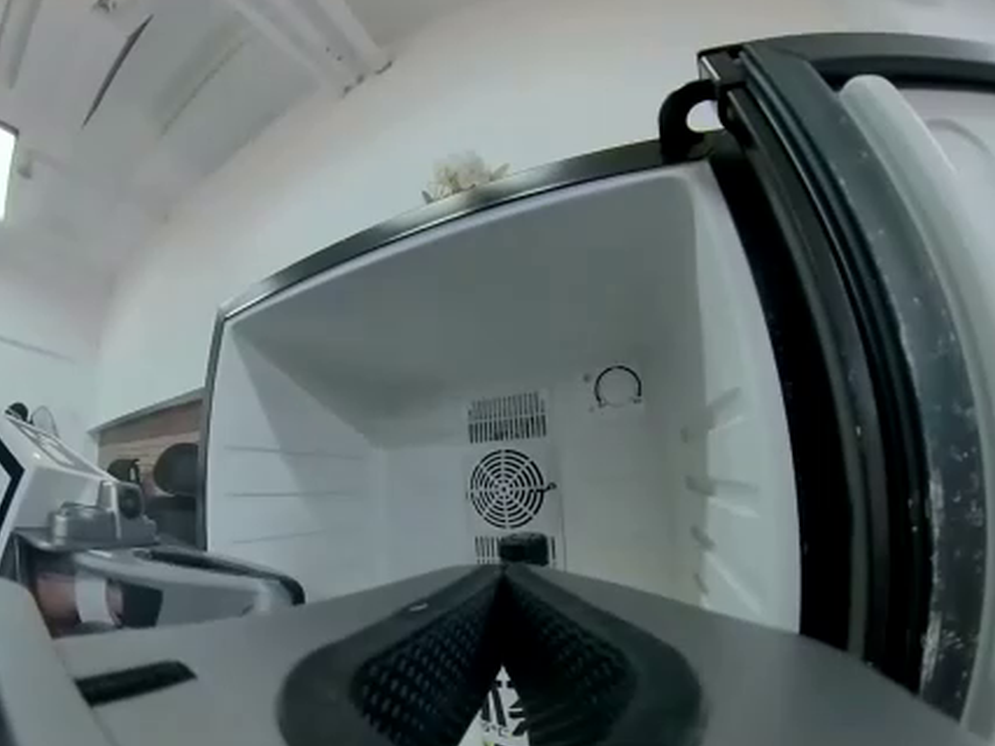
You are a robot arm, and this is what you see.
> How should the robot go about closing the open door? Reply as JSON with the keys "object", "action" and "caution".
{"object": "open door", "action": "push gently on the outer side of the door so it swings shut on its hinge", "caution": "move the gripper clear of the opening first so it isn't caught"}
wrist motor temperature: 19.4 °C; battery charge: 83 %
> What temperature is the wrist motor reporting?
The wrist motor is reporting 19.4 °C.
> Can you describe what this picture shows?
A gripper with dark textured fingers points into an empty, white-lined, fridge-like compartment with its door open, in a room with white walls.
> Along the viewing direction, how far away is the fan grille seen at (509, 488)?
14.3 inches
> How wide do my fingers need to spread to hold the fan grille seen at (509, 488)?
3.2 inches
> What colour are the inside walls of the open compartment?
The inside walls are white.
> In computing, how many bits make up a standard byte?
Eight bits
